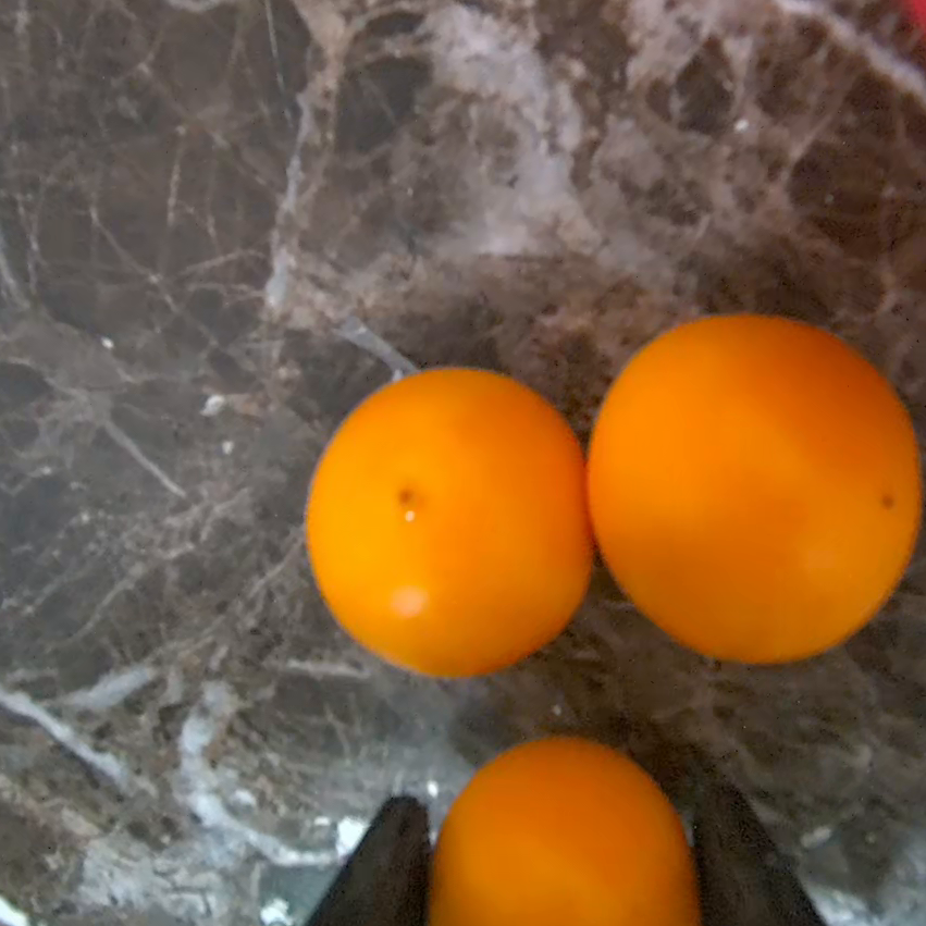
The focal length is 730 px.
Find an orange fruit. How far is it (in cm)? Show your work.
Pixel: (560, 906)
Endpoints: (430, 904), (698, 904)
Apparent size = 698 - 430 = 268 px
Physical size ~ 3.0 cm
Depth = focal length * physical size / apparent size = 730 * 3.0 / 268 = 8.2 cm
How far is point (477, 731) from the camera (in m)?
0.108
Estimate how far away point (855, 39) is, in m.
0.084
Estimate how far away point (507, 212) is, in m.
0.096
